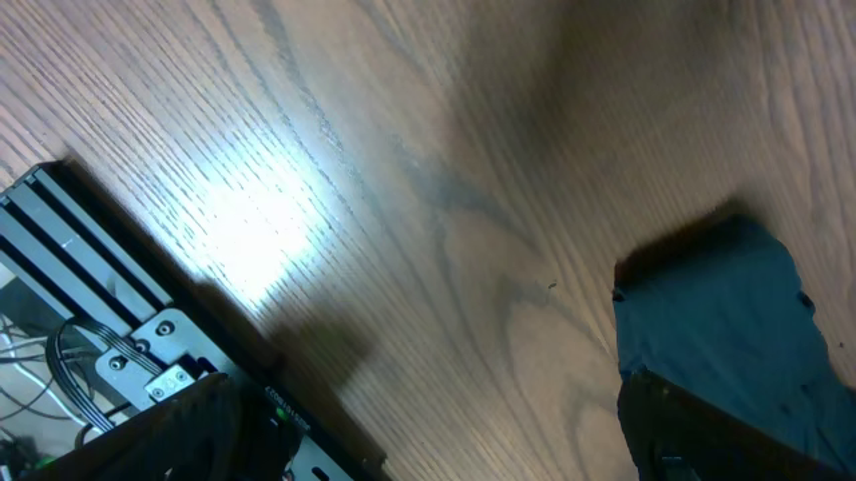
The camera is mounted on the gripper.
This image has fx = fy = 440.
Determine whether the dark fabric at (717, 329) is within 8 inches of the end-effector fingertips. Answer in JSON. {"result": false}
